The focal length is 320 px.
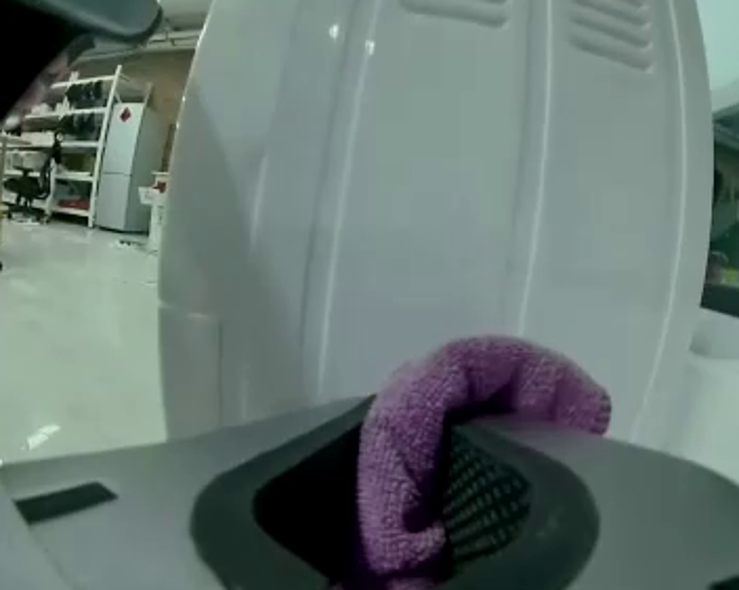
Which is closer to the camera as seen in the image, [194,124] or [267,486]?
[267,486]

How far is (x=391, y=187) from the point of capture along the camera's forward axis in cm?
11.9

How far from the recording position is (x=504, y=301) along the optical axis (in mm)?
125

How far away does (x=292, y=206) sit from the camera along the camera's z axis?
0.123 m

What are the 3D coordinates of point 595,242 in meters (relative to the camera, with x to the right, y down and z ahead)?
(0.099, -0.020, 0.118)

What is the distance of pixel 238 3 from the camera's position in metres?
0.105

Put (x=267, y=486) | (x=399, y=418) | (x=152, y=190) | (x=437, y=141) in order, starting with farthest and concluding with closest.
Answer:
(x=152, y=190)
(x=437, y=141)
(x=399, y=418)
(x=267, y=486)

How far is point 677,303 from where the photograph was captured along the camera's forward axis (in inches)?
4.80

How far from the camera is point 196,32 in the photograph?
278.0cm

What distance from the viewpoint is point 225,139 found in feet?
0.391

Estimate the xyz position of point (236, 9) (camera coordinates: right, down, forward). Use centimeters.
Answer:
(-6.7, -12.7, 10.6)

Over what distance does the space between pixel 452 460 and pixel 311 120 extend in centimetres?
13.0

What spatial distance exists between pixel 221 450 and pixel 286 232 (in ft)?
0.266

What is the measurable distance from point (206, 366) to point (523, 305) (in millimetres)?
141

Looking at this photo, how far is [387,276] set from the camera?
126 millimetres

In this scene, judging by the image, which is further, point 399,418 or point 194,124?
point 194,124

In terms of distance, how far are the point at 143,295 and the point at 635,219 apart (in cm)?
178.6

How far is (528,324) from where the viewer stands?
0.127 metres

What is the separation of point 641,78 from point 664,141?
0.114 feet

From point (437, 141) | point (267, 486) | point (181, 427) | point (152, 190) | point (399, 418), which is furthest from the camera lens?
point (152, 190)

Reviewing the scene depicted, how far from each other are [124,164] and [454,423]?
4228 mm

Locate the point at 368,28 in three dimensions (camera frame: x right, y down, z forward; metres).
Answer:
(-0.003, -0.112, 0.106)

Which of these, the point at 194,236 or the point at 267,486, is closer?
the point at 267,486
